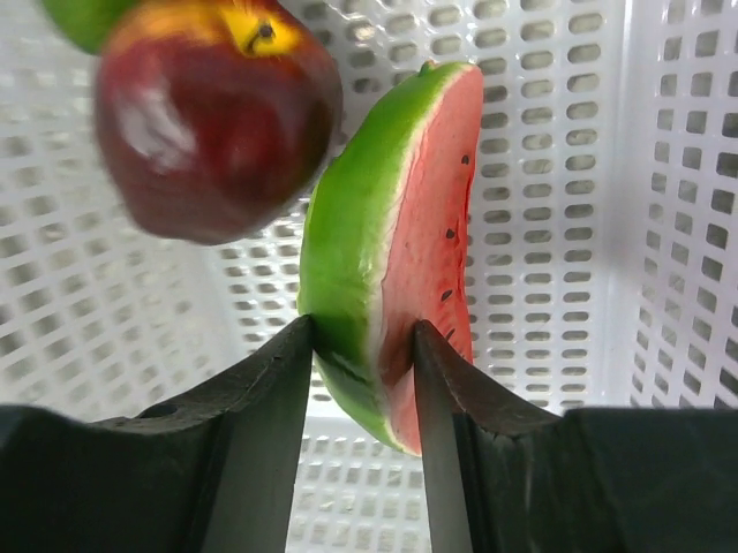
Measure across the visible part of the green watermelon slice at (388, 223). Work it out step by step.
Actual span ≈ 11.1 cm
Edges: (379, 440), (395, 88)
Apparent span = √((395 - 379)² + (440 - 88)²) = 352 px
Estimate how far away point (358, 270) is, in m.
0.121
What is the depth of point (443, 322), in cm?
16.5
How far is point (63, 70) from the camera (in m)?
0.163
